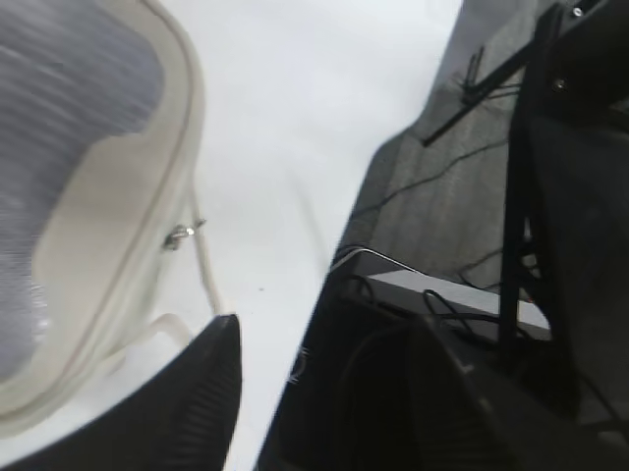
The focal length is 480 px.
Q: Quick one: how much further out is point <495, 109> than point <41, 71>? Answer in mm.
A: 1141
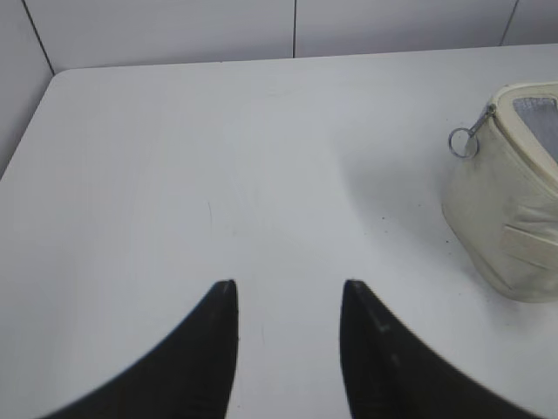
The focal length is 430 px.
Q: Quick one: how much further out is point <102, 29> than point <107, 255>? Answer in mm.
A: 220
